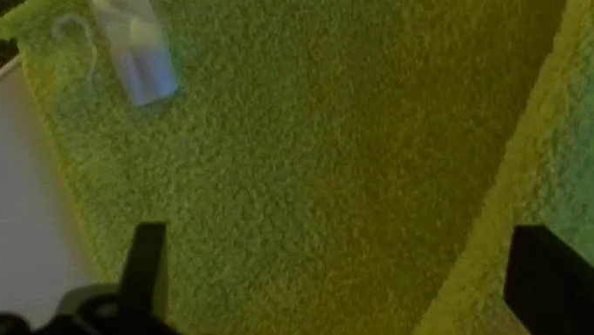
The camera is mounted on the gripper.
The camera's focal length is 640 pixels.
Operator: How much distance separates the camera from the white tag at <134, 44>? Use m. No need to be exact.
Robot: 0.20 metres
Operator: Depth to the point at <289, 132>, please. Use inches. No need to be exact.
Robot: 8 inches
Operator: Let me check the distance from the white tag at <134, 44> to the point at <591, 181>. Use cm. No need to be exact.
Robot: 15 centimetres
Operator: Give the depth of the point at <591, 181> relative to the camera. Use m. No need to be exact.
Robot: 0.21 metres
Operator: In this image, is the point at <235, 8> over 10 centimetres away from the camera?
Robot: Yes
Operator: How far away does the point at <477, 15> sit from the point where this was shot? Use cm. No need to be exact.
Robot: 20 centimetres
